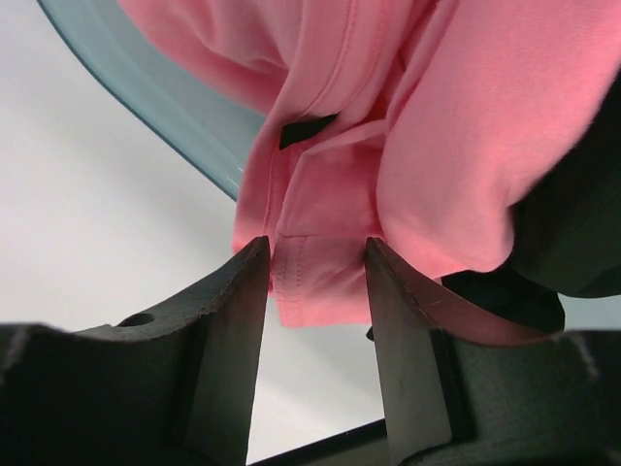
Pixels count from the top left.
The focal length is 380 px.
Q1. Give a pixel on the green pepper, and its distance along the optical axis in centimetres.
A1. No green pepper in this image.

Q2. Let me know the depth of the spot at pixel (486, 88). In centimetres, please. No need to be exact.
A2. 10 cm.

